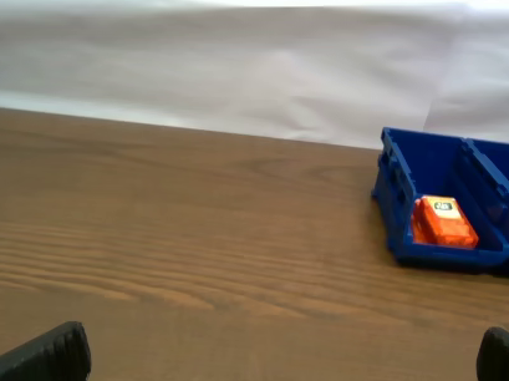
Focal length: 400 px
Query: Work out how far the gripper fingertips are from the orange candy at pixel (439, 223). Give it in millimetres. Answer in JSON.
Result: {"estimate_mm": 317}
